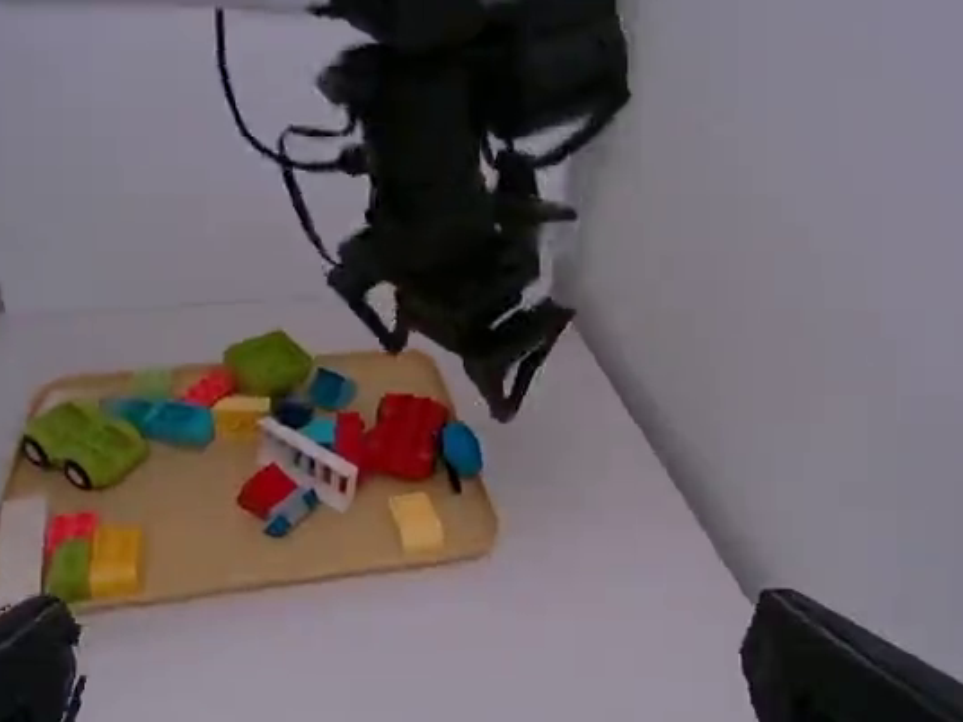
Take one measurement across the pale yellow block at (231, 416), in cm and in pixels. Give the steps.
True size ≈ 4.1 cm
Endpoints: (214, 416), (261, 416)
Size in pixels = 261 - 214 = 47 px
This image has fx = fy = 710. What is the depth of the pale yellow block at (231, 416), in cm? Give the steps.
Depth = focal length · true size / size in pixels = 710 · 4.1 / 47 = 61.9 cm
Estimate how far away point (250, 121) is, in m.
0.70
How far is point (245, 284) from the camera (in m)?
0.80
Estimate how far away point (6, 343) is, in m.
0.73
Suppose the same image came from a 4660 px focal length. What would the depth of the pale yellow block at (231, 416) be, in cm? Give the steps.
Depth = focal length · true size / size in pixels = 4660 · 4.1 / 47 = 406.5 cm
